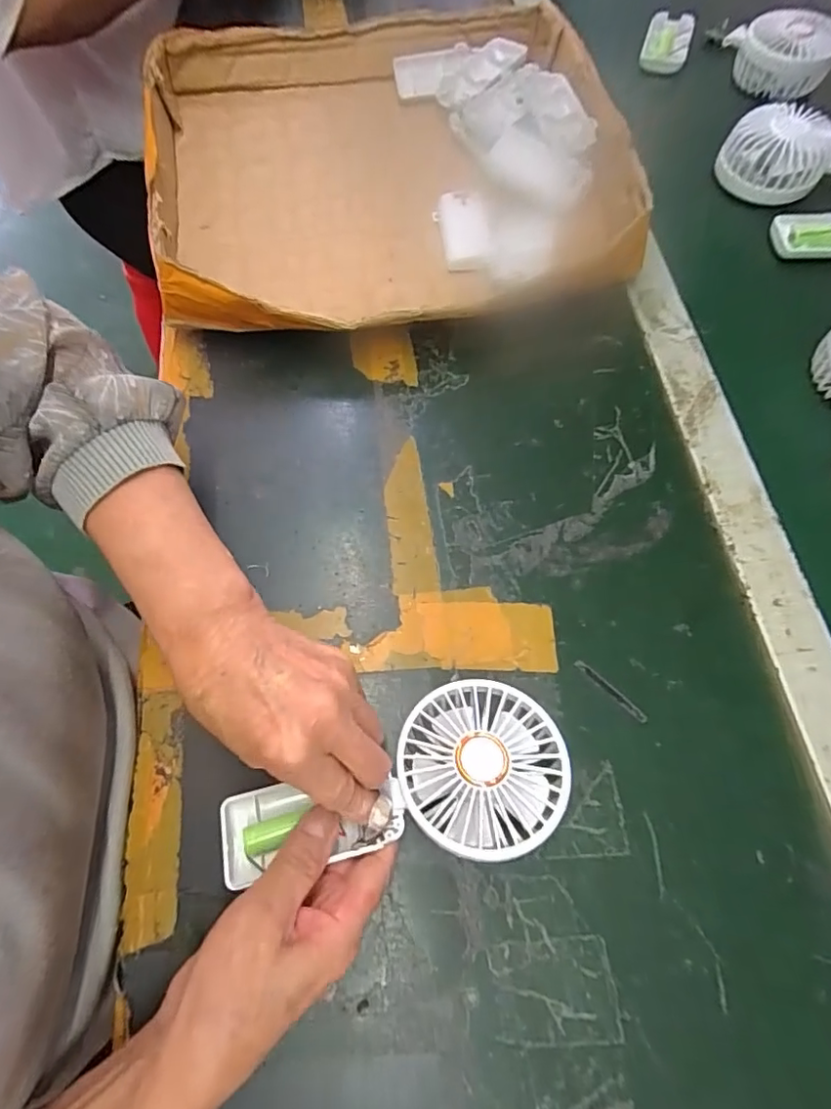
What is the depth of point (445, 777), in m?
0.276
